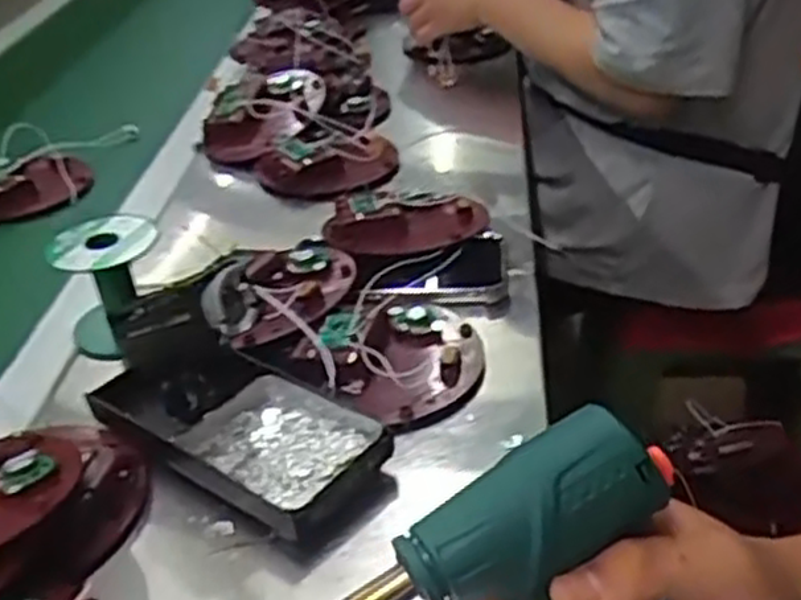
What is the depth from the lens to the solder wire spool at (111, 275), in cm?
60.0
